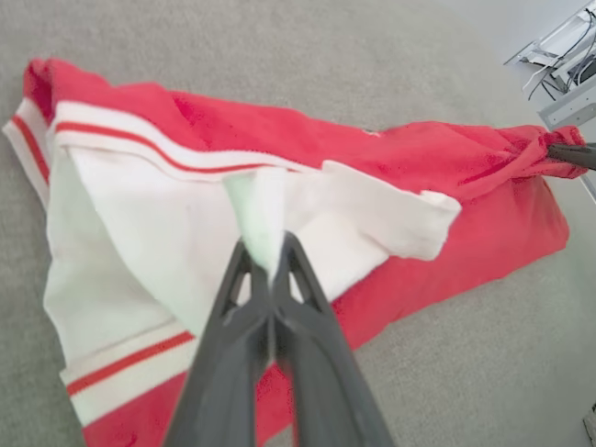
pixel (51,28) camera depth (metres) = 0.214
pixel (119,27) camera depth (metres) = 0.240
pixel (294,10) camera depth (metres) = 0.351
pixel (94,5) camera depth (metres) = 0.237
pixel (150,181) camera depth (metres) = 0.173
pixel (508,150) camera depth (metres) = 0.418
